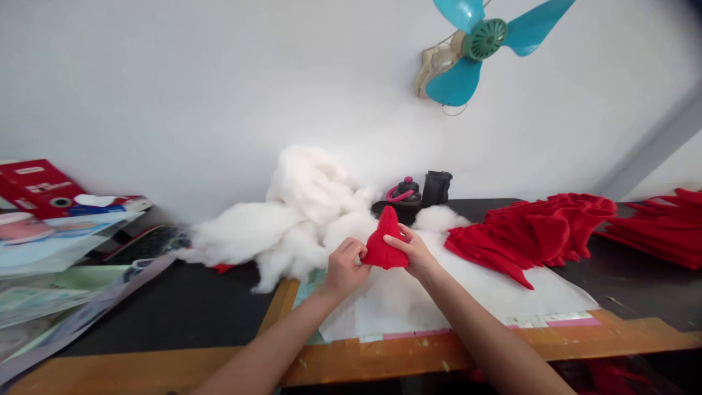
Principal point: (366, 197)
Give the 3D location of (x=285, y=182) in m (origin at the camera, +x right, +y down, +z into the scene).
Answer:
(-0.193, -0.047, 0.413)

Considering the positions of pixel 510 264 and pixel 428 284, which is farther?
pixel 510 264

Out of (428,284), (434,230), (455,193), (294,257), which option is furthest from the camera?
(455,193)

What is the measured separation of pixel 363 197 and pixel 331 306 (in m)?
0.430

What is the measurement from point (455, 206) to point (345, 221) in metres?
0.577

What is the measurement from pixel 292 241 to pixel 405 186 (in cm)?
44.8

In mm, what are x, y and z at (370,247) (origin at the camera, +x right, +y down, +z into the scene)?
(7, 114, 301)

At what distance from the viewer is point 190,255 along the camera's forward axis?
0.403 meters

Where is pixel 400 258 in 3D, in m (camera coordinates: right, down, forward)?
(0.056, 0.132, 0.287)

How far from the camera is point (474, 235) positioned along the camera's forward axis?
1.446 ft

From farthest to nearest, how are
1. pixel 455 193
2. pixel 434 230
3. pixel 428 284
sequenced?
pixel 455 193 → pixel 434 230 → pixel 428 284

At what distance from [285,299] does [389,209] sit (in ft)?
1.002

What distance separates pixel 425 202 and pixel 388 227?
0.409 meters

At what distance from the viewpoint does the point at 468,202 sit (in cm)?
76.6

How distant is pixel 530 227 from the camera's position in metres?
0.400

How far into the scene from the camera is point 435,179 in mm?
589

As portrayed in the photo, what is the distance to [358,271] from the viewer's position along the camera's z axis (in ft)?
0.906

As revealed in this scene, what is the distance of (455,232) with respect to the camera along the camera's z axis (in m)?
0.467

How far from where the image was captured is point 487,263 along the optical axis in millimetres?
396

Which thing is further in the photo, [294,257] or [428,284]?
[294,257]

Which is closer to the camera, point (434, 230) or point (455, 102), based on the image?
point (455, 102)

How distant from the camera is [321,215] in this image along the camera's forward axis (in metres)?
0.441

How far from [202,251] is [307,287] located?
262mm
